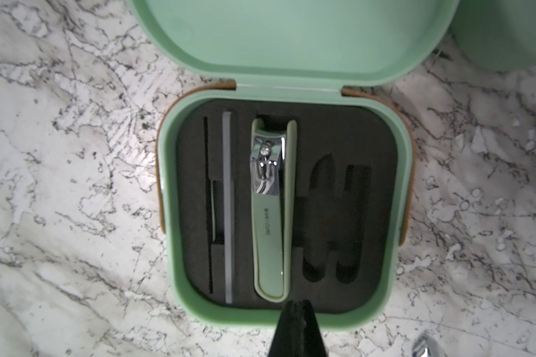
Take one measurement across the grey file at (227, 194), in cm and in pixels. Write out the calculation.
Real size ≈ 8.9 cm
Opposite edges: (226, 111), (230, 303)
Size in the image = √((230 - 226)² + (303 - 111)²) = 192 px
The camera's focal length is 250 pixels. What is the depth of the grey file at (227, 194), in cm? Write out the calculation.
Depth = focal length · real size / size in the image = 250 · 8.9 / 192 = 11.6 cm
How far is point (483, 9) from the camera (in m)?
0.091
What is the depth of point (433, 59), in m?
0.114
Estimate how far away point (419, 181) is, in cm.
12.8
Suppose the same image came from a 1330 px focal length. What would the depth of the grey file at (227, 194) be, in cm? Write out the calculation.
Depth = focal length · real size / size in the image = 1330 · 8.9 / 192 = 61.7 cm
